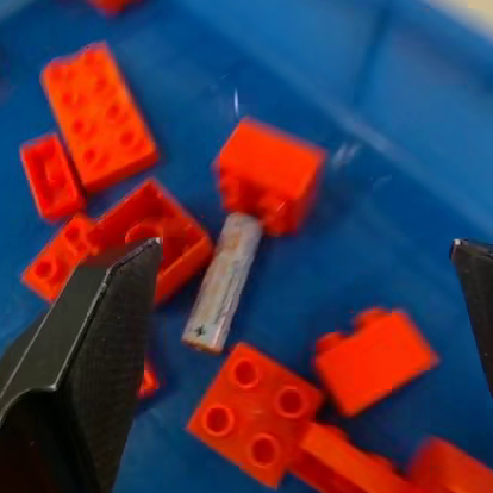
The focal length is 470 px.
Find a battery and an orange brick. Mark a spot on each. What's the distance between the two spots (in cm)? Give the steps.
Battery: at (222, 281), depth ≈ 15.6 cm
Orange brick: at (266, 173), depth ≈ 15.4 cm
Offset in the image plane ≈ 3.9 cm
Depth offset = 15.6 - 15.4 = 0.2 cm
Straight-line distance = √(offset in the image plane² + depth offset²) = √(3.9² + 0.2²) = 3.9 cm
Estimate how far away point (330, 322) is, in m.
0.155
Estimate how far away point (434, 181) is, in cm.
17.1
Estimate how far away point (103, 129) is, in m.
0.189
